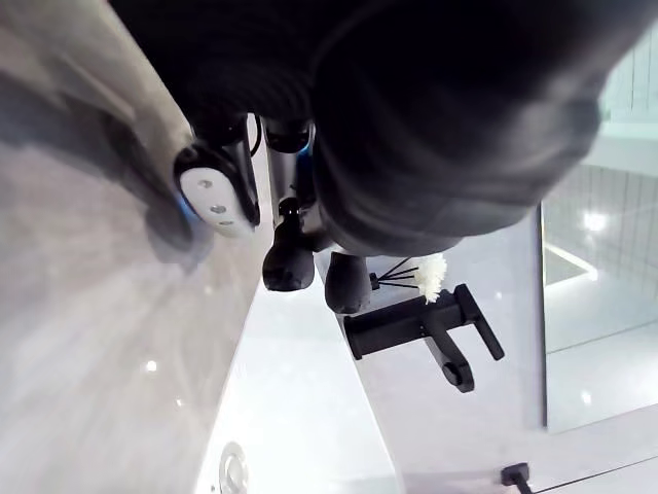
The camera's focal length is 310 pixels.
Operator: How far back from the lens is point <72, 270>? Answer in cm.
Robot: approx. 7.4 centimetres
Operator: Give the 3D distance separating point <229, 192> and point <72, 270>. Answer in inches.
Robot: approx. 1.9 inches
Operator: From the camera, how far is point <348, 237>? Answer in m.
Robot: approx. 0.073 metres
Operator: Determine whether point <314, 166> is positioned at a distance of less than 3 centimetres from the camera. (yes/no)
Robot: no
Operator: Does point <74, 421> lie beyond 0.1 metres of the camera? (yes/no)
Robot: no
